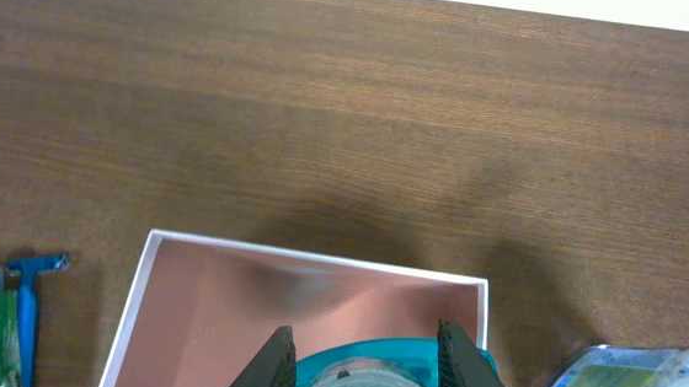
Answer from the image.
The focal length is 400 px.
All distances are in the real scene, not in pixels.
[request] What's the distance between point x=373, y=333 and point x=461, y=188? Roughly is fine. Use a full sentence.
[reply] The distance separating point x=373, y=333 and point x=461, y=188 is roughly 0.14 m.
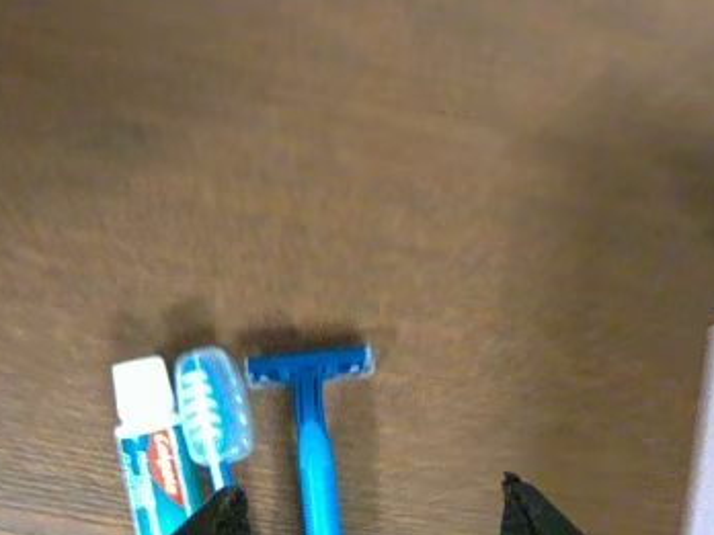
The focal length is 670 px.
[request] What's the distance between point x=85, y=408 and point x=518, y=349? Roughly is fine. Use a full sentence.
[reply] The distance separating point x=85, y=408 and point x=518, y=349 is roughly 0.16 m.
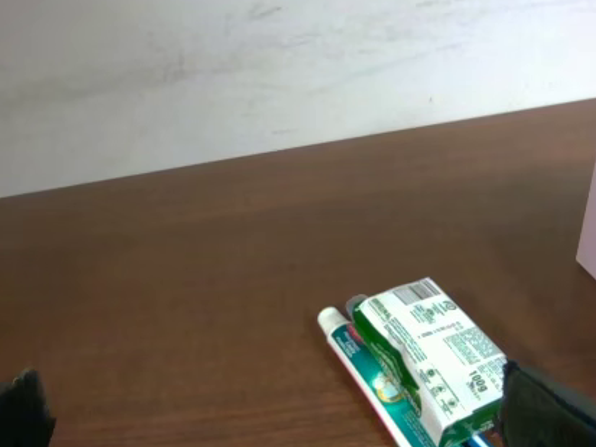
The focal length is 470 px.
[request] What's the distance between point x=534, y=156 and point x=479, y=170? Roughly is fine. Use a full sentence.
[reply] The distance separating point x=534, y=156 and point x=479, y=170 is roughly 0.06 m.
